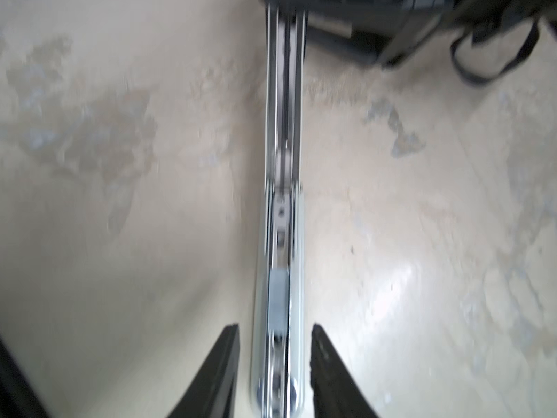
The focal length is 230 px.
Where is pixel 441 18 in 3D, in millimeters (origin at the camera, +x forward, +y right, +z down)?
(119, 83, -91)

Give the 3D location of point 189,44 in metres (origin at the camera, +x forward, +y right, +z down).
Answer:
(0.203, -0.080, -0.137)

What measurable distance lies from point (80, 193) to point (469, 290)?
0.315 metres

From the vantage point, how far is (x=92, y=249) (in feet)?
0.561

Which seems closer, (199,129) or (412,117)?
(199,129)

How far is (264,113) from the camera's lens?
7.85 inches

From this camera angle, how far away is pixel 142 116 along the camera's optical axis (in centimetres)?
18.9

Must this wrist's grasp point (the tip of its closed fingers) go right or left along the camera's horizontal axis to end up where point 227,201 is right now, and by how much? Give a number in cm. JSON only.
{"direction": "left", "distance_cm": 3.8}

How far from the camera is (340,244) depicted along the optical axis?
0.189 m

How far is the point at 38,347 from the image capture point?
0.521ft

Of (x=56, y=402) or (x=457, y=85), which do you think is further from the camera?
(x=457, y=85)

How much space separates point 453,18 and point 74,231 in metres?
0.273

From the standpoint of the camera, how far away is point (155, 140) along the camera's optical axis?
18.7cm

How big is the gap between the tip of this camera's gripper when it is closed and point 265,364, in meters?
0.076

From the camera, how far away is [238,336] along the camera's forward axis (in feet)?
0.283

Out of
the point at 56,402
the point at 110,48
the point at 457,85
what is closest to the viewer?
the point at 56,402

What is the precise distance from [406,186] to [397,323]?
10.4 centimetres

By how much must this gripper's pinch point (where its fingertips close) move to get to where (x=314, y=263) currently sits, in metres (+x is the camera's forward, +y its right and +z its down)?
(0.089, 0.031, -0.009)

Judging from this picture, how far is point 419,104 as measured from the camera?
21.5 centimetres

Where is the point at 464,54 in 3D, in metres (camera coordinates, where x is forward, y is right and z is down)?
(0.228, 0.182, -0.141)

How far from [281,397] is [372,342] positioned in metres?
0.076

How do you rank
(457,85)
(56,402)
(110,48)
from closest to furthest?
(56,402), (110,48), (457,85)

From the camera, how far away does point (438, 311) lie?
18.8 cm

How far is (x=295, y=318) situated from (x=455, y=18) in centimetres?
19.8

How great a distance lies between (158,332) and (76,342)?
5.6 centimetres

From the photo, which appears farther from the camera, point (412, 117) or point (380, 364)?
point (412, 117)

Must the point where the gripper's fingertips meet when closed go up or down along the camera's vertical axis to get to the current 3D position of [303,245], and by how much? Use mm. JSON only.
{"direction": "up", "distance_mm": 22}
